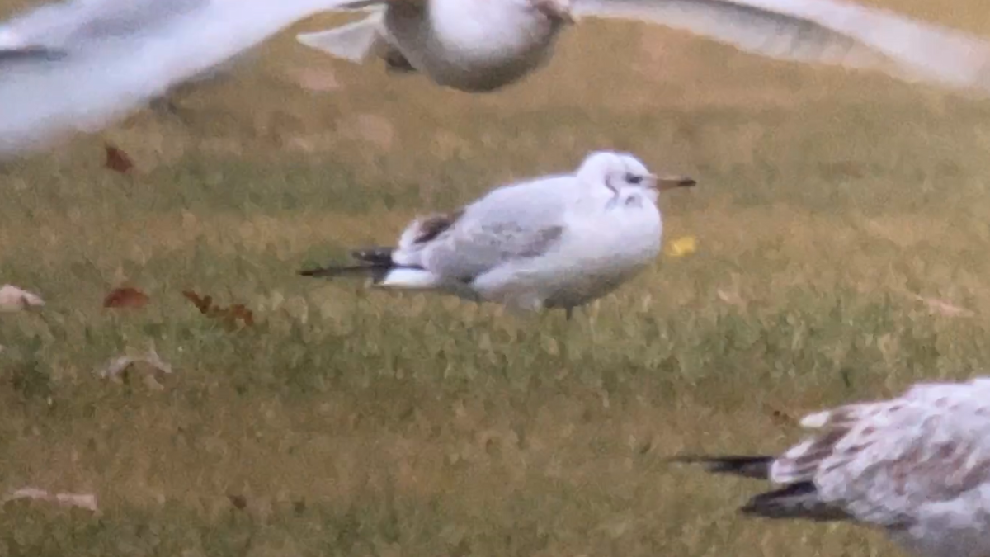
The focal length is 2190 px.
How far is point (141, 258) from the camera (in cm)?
199.5
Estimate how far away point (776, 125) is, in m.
1.984
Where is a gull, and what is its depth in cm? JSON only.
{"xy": [531, 240], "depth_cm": 197.2}
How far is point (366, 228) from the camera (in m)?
1.997
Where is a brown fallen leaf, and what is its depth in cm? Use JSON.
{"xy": [134, 360], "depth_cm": 199.4}
